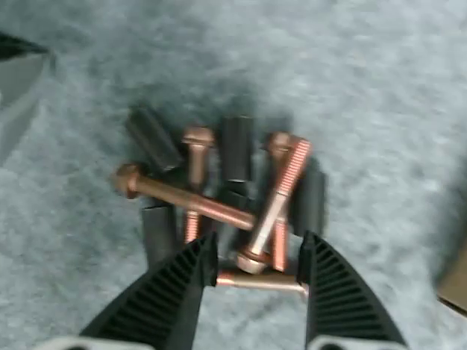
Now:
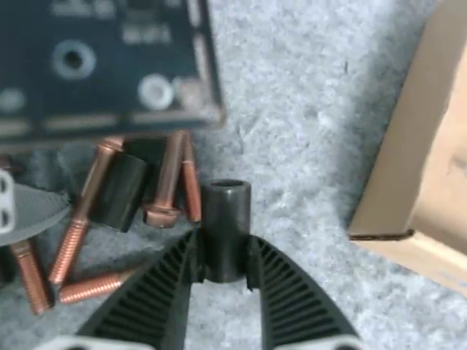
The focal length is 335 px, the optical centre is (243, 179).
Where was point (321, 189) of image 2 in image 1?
[417, 248]
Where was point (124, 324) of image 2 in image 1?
on the gripper
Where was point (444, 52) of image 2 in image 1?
out of view
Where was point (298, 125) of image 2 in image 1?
[403, 183]
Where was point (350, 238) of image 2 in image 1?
[438, 299]
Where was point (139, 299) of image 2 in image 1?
on the gripper
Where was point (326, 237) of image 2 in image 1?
[416, 294]
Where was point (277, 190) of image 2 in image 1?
[375, 245]
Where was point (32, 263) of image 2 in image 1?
hidden
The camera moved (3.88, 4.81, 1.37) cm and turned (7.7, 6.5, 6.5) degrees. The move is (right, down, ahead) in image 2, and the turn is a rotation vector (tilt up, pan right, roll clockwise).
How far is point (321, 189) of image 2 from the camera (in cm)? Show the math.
Same point in image 1: (417, 248)
Lens distortion: small
Without the rotation = (417, 248) rotated by (-7.7, -6.5, -6.5) degrees = (385, 274)
Parallax in y = 274 - 189 = 85 px
Pixels from centre = 274 - 179 = 95 px
Depth = (focal length * move down - pixels from centre * move ahead) / parallax = (335 * 4.81 - 95 * 1.37) / 85 = (1611.35 - 130.15) / 85 = 1481.2 / 85 = 17.4 cm
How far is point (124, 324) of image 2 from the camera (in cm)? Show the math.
Same point in image 1: it moves with the camera, so can't triangulate
Estimated depth ≈ 8.0 cm
